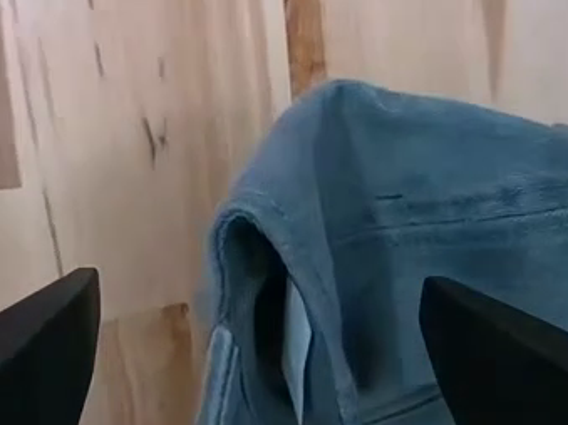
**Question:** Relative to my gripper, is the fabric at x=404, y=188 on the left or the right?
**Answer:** Right

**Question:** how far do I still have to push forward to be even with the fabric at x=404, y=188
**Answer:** Around 4 cm

